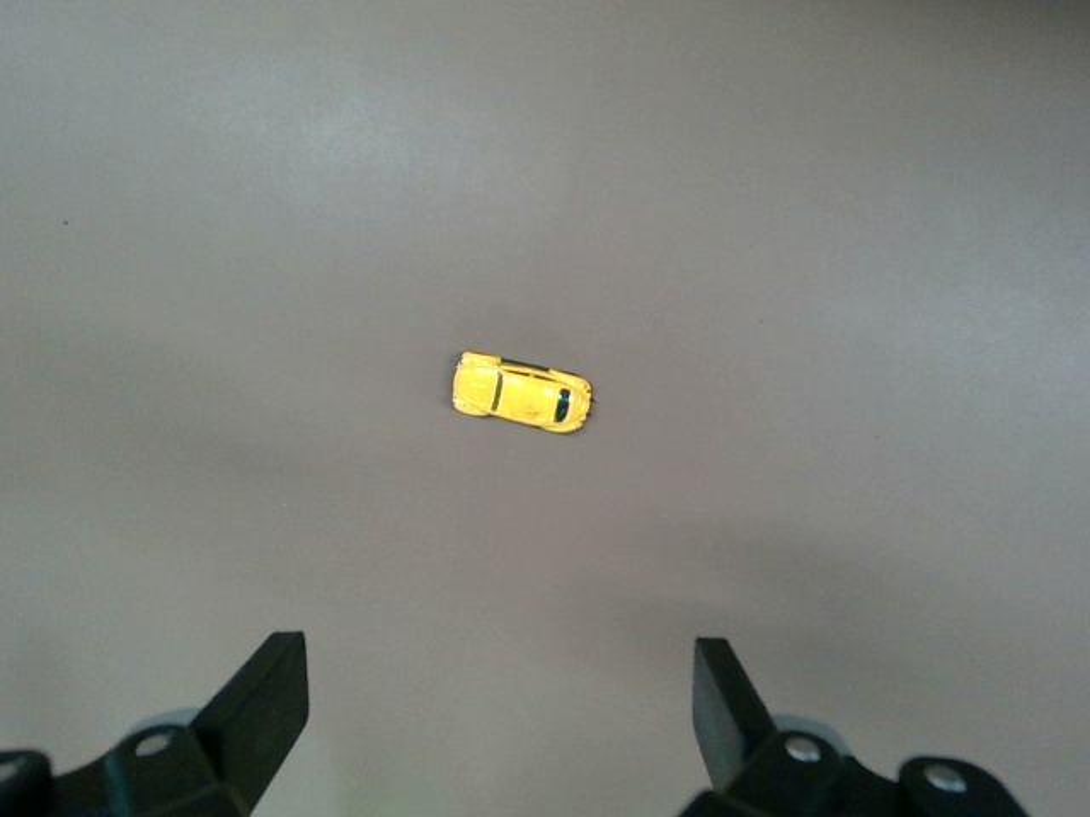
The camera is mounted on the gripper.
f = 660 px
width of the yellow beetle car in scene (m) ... 0.04
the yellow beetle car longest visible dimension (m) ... 0.11
